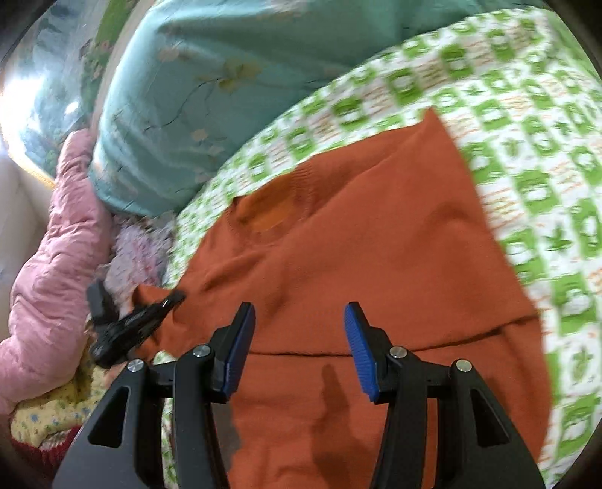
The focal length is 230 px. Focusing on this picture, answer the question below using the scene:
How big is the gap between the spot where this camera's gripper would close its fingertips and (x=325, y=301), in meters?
0.08

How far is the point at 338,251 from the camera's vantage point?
0.22 meters

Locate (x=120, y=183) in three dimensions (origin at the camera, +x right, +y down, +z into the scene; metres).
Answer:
(-0.458, -0.164, 0.443)

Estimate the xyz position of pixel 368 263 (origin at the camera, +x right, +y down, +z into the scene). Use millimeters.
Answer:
(59, 13, 196)

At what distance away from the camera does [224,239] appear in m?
0.35

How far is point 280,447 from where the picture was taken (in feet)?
0.53

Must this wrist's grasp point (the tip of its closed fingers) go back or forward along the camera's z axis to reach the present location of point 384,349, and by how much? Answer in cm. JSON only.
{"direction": "back", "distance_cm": 5.0}

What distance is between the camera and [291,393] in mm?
189

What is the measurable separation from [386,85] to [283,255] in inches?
9.51

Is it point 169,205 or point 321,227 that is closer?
point 321,227

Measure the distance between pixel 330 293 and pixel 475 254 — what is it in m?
0.13

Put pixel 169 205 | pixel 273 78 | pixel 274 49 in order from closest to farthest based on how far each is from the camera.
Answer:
pixel 274 49 → pixel 273 78 → pixel 169 205

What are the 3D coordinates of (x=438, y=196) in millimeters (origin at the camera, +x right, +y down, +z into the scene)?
(115, -43, 165)

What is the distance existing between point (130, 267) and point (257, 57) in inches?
22.78

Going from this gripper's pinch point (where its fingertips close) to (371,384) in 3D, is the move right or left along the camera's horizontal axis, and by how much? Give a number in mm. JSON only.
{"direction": "right", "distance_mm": 24}

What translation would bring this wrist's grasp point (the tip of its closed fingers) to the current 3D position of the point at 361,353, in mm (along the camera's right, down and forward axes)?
(24, 7, -43)

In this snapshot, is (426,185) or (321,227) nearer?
(426,185)

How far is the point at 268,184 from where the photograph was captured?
0.930 ft

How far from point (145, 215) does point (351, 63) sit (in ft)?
2.04

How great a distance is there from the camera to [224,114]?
31.1cm

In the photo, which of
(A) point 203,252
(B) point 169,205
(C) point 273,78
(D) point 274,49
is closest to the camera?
(D) point 274,49

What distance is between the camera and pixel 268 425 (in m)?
0.18

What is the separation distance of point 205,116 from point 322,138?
0.20 meters

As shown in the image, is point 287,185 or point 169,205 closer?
point 287,185

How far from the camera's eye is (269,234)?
0.30m

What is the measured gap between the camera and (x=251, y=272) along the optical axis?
295 millimetres

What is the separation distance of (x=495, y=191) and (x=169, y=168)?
1.731ft
